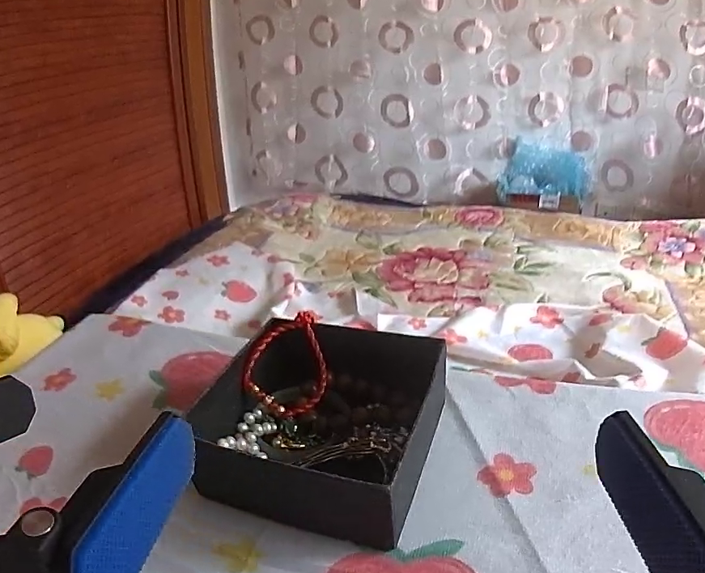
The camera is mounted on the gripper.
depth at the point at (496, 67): 71.9 in
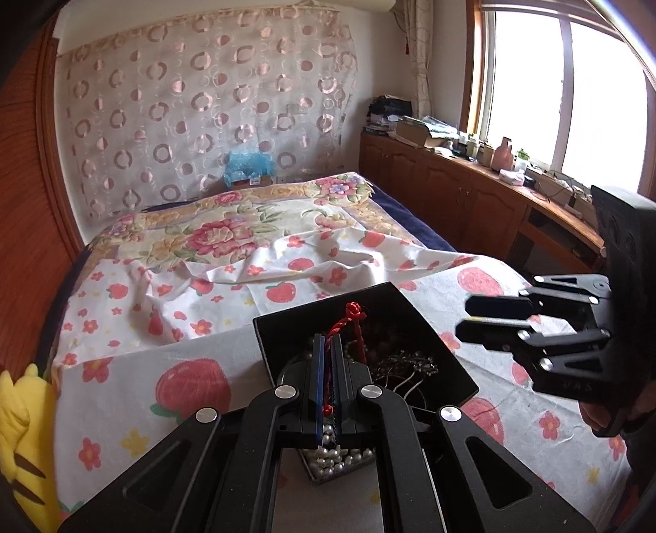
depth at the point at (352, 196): 48.3 in
